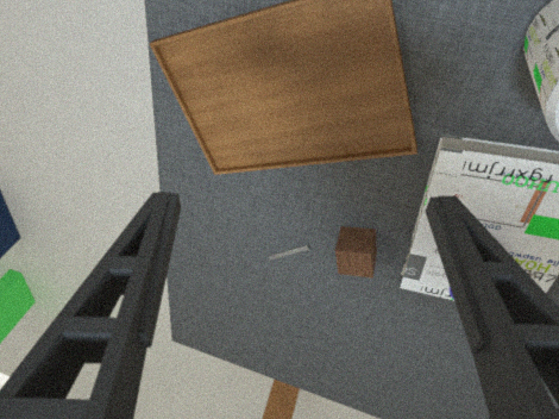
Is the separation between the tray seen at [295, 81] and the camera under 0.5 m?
Yep
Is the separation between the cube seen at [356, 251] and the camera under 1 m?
Yep
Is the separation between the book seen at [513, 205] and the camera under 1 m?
Yep
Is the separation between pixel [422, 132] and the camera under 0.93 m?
Yep
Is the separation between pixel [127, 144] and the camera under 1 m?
Nope
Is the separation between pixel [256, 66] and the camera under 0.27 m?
Nope
